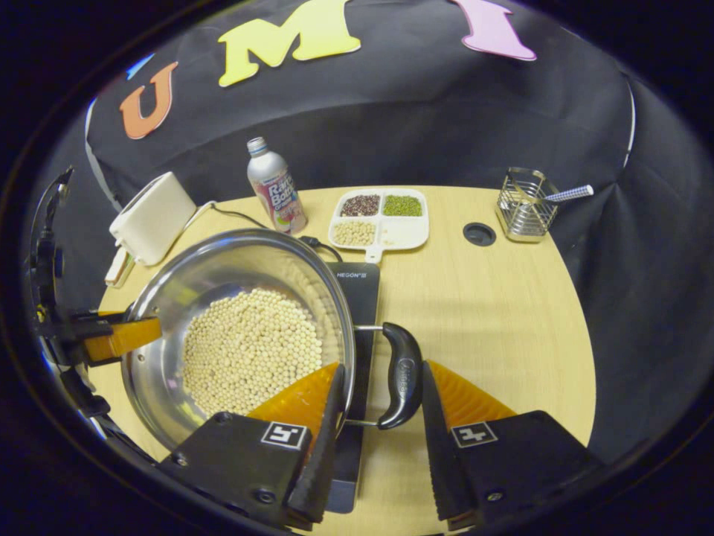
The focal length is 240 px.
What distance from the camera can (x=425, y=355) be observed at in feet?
0.77

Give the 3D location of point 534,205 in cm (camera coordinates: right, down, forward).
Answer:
(23.3, -9.7, 24.5)

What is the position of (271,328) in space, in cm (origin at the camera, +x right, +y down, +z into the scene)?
(-8.4, 6.6, 21.9)

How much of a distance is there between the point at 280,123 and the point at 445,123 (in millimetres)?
377

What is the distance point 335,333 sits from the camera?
17.1 centimetres

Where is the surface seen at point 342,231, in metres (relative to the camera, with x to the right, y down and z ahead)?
(-0.023, -0.064, 0.376)

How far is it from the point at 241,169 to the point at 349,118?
34.0cm

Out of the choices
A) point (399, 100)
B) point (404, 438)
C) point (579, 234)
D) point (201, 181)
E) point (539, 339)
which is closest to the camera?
point (404, 438)

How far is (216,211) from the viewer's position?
0.54m

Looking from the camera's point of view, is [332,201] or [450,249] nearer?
[450,249]

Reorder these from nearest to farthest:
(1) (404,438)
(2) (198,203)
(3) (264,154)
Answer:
(1) (404,438)
(3) (264,154)
(2) (198,203)

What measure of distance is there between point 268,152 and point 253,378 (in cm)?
32.6

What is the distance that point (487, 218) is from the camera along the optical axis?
349mm

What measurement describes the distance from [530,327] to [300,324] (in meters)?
0.26

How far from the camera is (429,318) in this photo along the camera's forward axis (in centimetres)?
26.3

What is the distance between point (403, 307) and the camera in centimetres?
27.9

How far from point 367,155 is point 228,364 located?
1.761ft

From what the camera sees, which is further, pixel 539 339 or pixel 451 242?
pixel 451 242

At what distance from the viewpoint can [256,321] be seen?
0.741ft

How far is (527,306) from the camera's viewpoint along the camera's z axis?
0.24 metres

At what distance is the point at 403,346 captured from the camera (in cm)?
13.4

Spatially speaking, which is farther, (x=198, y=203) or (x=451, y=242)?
(x=198, y=203)
